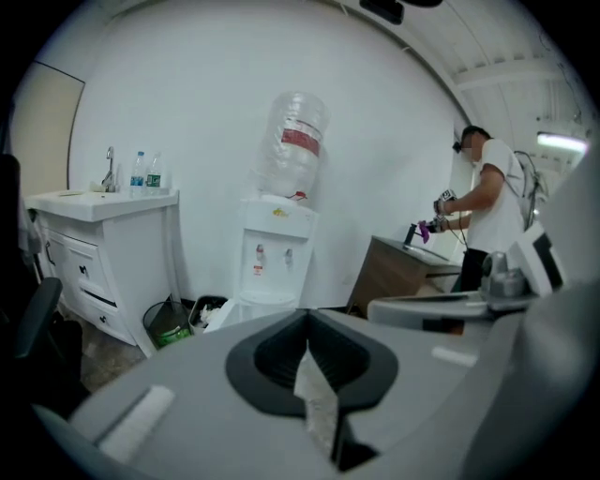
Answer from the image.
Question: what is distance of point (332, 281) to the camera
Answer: approx. 974 millimeters

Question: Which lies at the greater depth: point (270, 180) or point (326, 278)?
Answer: point (326, 278)

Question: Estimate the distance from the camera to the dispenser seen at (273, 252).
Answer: approx. 537 millimeters

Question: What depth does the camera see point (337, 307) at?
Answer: approx. 1085 millimeters

